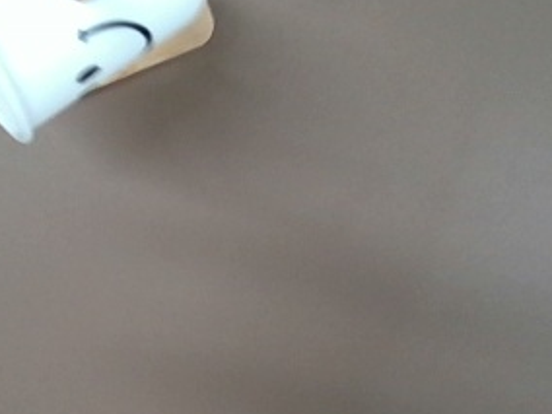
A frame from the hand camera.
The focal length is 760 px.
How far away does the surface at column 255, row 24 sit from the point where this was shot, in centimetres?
That's 53.4 cm.
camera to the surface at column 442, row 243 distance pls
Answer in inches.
22.2 in, roughly.
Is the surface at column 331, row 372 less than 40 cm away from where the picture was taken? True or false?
false
